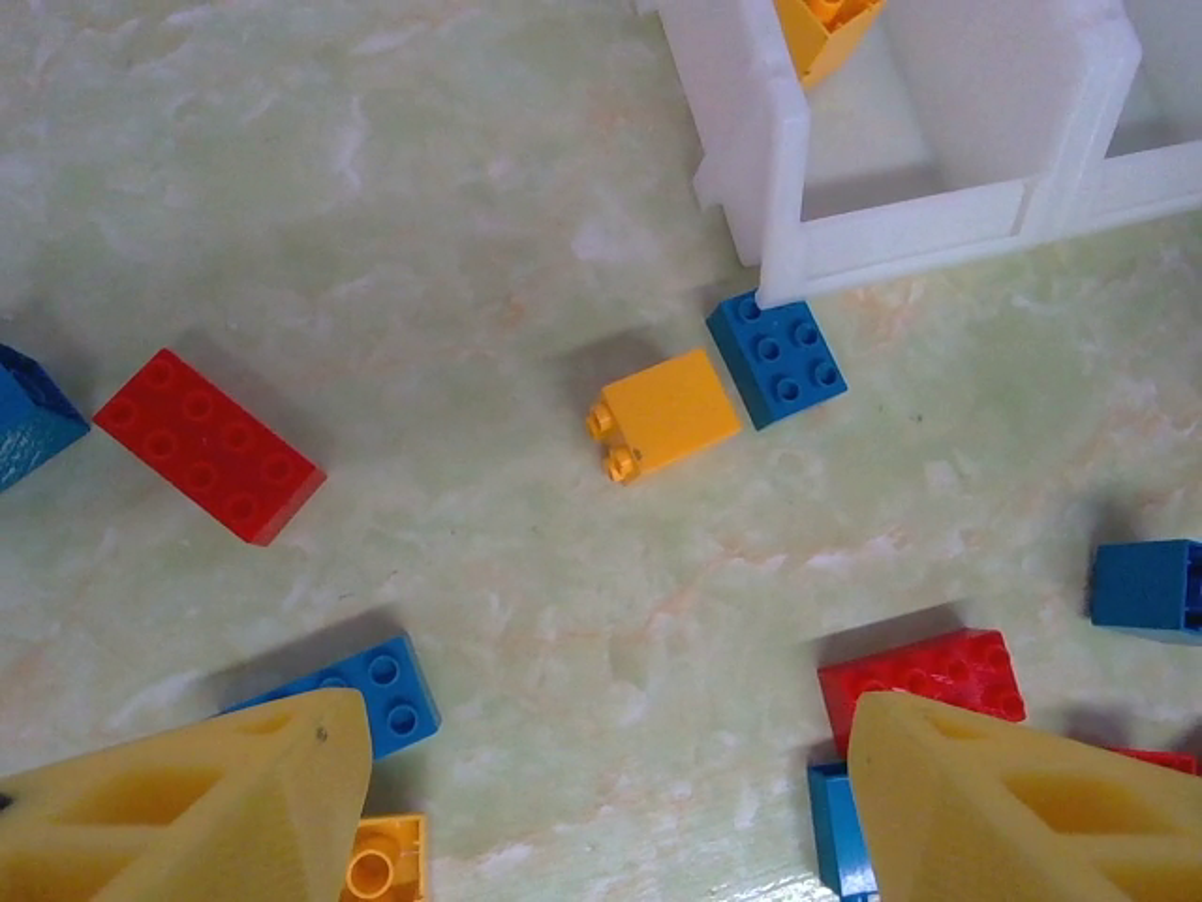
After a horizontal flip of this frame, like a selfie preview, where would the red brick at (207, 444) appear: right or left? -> right
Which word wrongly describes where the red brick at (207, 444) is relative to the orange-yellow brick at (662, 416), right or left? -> right
